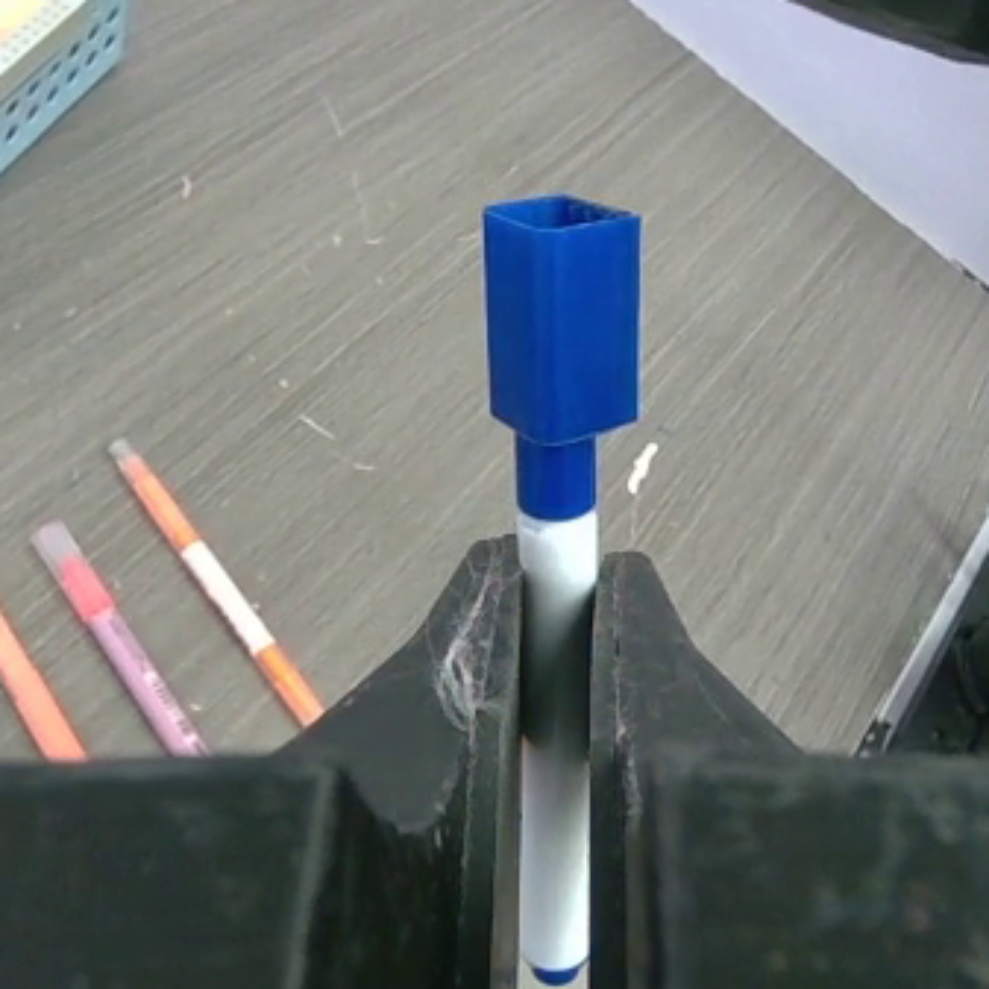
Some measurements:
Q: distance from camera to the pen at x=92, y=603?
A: about 409 mm
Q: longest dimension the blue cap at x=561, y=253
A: about 33 mm
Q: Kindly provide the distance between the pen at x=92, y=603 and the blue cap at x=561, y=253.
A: about 352 mm
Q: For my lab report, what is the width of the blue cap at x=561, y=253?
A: about 15 mm
